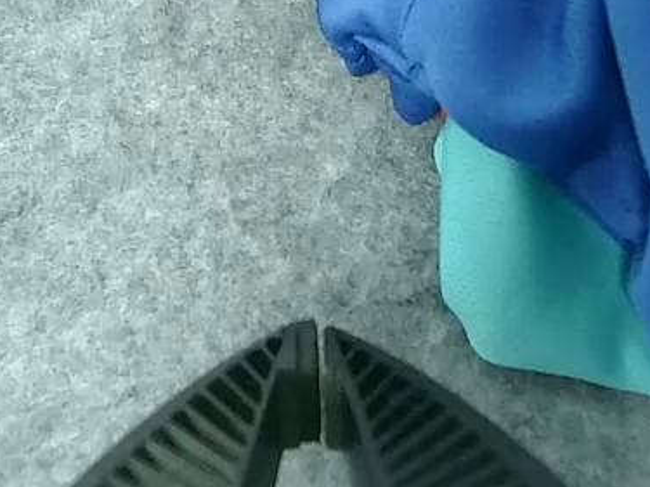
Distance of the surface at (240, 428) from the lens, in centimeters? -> Close to 10.5cm.
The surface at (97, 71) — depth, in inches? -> About 6.8in.
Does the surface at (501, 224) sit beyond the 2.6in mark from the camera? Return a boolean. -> true
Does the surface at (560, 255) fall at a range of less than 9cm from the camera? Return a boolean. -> false
